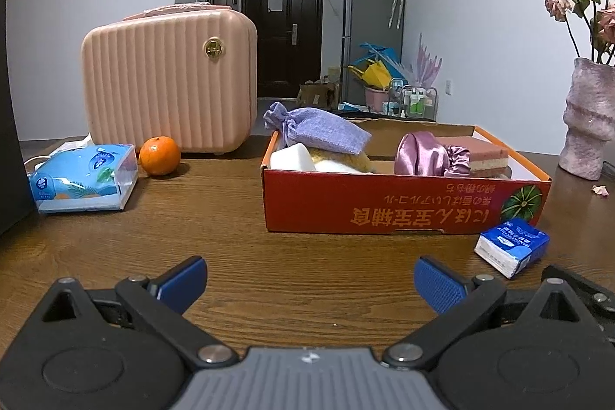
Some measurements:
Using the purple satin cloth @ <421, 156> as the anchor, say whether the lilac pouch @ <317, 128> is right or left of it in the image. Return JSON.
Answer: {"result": "left"}
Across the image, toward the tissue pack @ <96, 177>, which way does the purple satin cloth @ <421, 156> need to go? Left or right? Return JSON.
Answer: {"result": "left"}
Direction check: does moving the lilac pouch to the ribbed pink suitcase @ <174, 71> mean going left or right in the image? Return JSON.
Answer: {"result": "left"}
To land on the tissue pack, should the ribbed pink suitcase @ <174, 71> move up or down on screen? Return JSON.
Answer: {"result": "down"}
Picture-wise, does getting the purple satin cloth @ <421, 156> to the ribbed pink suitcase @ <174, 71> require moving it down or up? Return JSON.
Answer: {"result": "up"}
